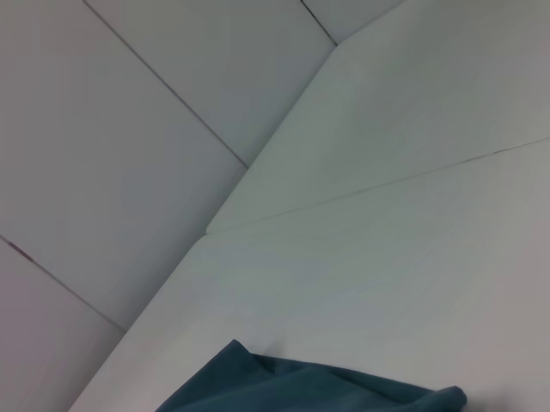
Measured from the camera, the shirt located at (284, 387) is 0.42 m away.
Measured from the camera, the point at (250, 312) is 0.60 m away.
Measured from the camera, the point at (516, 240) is 0.38 m away.
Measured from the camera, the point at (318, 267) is 0.56 m away.
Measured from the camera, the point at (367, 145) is 0.71 m away.
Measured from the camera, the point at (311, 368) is 0.42 m away.
